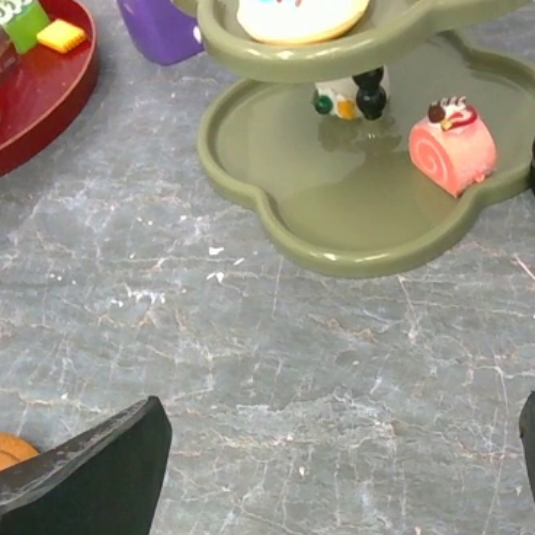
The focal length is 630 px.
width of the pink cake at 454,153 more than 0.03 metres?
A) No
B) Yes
B) Yes
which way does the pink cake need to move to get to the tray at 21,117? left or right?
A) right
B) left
B) left
